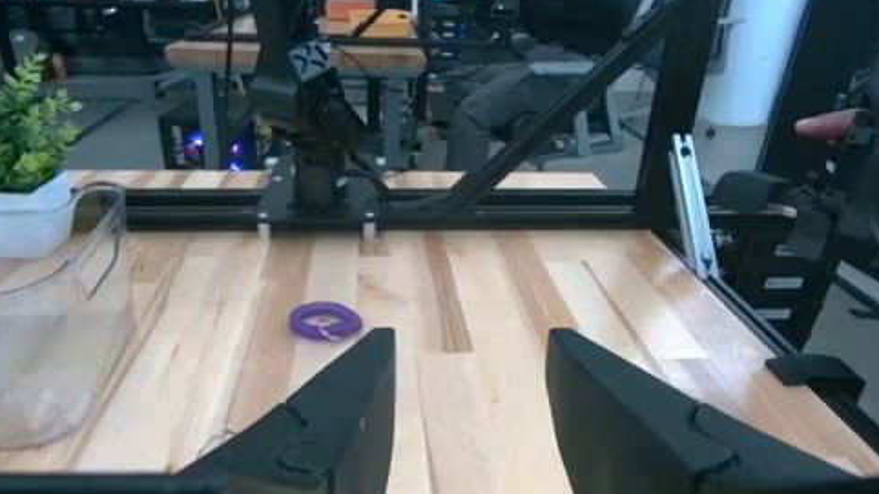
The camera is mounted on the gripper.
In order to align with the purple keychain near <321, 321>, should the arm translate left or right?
left

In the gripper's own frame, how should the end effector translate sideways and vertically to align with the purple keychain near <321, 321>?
left: 9.0 cm / down: 15.4 cm

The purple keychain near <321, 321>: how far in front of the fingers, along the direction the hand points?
32.5 cm

